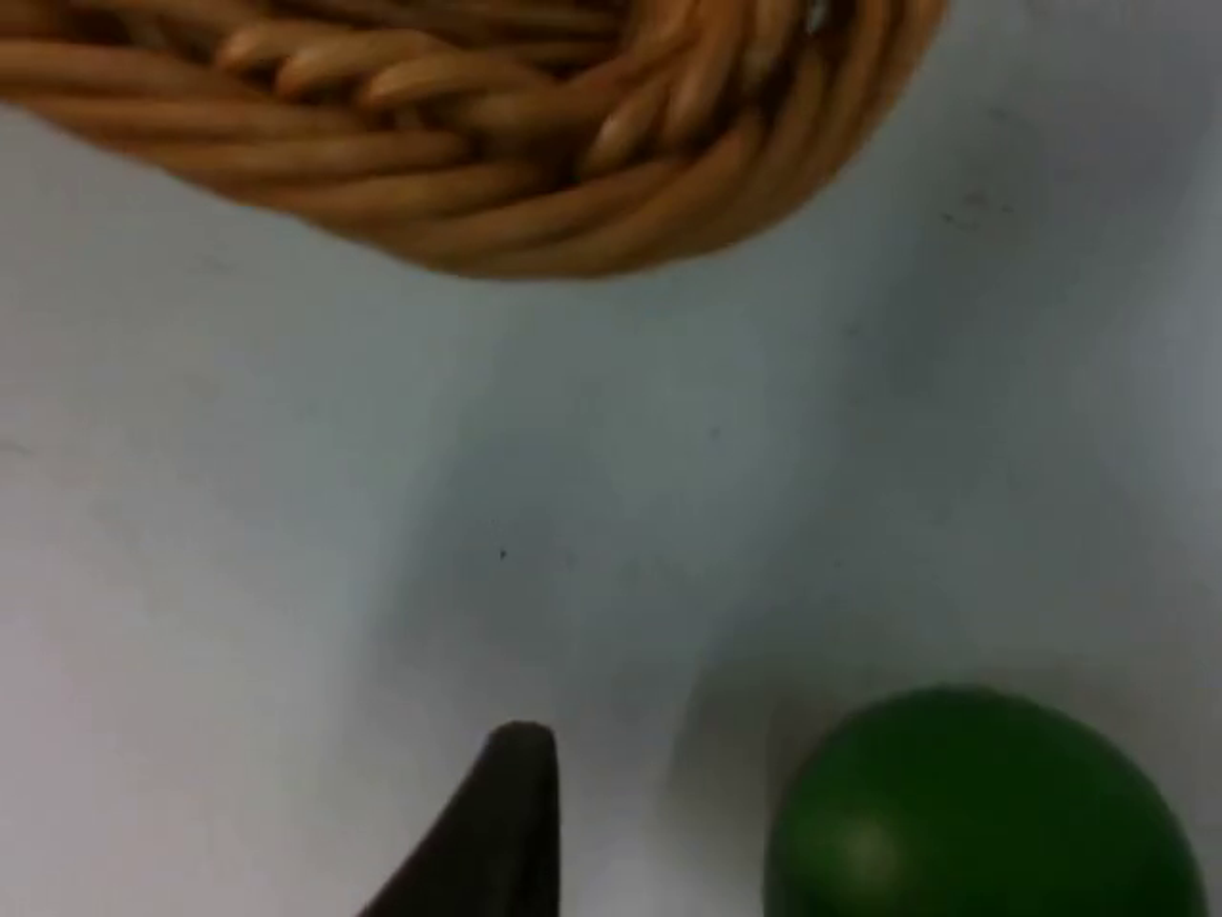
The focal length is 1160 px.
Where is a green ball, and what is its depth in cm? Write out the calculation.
Location: (957, 801)
Endpoints: (785, 802), (1165, 802)
Size in the image = 1165 - 785 = 380 px
Real size ~ 3.7 cm
Distance = focal length * real size / size in the image = 1160 * 3.7 / 380 = 11.3 cm
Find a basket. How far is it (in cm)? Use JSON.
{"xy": [482, 138], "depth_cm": 9.0}
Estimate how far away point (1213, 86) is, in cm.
15.8
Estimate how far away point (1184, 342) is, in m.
0.15
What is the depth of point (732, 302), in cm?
15.5
